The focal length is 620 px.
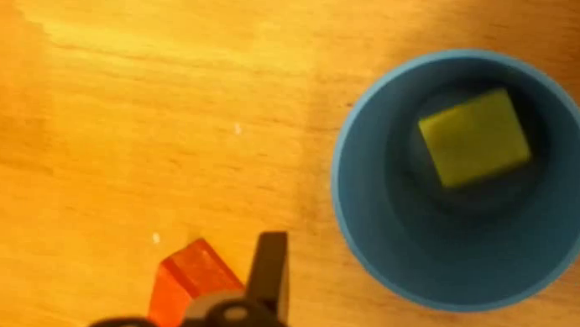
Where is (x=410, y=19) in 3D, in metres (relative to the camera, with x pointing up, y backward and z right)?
(0.062, -0.268, 0.052)

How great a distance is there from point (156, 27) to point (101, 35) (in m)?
0.032

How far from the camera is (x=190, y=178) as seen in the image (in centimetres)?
31.8

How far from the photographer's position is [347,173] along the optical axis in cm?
21.2

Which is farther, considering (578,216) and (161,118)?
(161,118)

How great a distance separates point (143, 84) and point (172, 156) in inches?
1.53

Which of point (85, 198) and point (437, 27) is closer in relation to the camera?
point (437, 27)

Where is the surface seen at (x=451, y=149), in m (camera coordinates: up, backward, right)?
(0.006, -0.244, 0.065)

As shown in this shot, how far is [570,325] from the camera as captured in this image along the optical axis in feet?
0.848

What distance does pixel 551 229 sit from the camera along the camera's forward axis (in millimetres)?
202

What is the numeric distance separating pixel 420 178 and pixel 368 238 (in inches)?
2.81

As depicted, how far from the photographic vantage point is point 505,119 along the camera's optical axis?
23.4 centimetres

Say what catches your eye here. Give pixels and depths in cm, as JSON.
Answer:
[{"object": "cup", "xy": [464, 275], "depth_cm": 20.7}, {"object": "yellow block", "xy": [477, 139], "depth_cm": 23.9}]

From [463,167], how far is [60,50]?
218mm

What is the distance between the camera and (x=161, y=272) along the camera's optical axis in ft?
0.945

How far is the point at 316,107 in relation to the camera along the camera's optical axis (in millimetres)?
289

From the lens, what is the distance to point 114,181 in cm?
33.5
